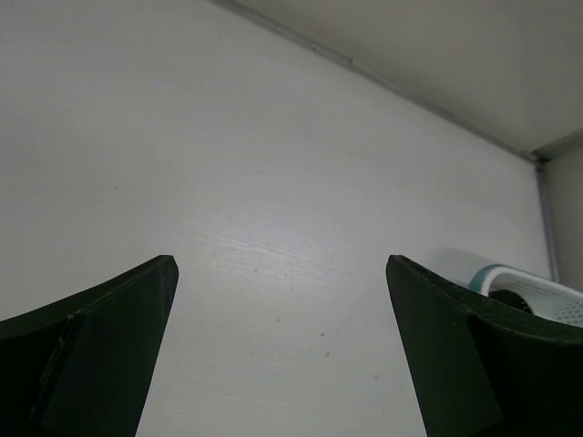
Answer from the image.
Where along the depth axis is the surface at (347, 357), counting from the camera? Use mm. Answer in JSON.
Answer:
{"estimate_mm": 508}
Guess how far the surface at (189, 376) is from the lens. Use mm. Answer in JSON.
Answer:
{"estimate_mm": 412}
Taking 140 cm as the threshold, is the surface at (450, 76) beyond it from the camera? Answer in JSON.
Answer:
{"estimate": false}
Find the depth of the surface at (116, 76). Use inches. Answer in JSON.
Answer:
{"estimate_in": 18.7}
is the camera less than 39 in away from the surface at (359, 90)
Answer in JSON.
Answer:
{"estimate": true}
